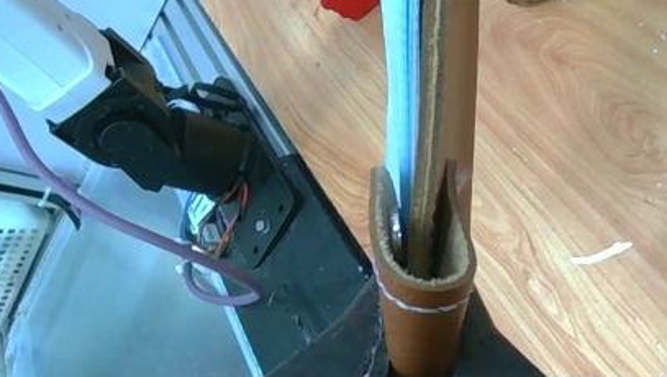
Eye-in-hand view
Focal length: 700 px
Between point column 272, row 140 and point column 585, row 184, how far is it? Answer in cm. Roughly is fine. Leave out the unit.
30
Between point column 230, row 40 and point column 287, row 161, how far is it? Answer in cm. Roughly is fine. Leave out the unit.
19
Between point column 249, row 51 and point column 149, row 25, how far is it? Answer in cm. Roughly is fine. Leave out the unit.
24
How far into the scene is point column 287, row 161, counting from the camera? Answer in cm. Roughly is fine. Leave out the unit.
56
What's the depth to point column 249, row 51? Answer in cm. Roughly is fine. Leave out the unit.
65
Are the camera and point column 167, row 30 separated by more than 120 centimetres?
nope
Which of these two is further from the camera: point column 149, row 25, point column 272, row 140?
point column 149, row 25
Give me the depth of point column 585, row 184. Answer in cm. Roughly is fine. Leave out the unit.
34
